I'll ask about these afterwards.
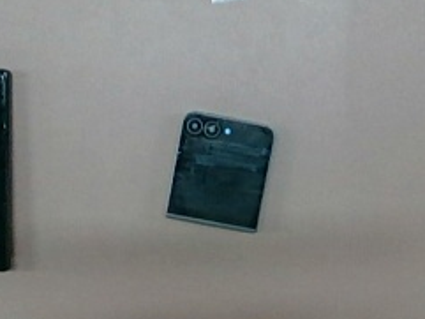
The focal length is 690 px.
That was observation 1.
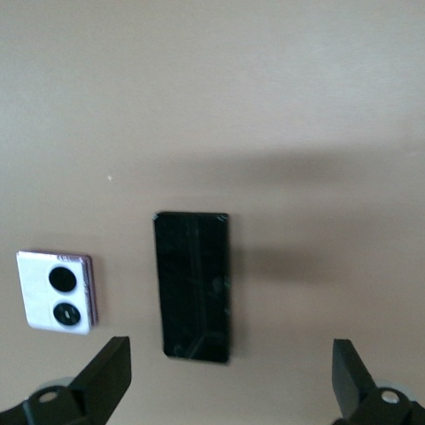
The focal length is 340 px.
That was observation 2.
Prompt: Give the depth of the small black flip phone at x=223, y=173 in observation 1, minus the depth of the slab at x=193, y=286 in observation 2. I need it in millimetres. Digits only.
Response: 195

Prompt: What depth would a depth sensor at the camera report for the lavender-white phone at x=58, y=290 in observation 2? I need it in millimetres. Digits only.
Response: 352

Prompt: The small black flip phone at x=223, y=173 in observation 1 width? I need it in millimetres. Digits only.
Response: 70

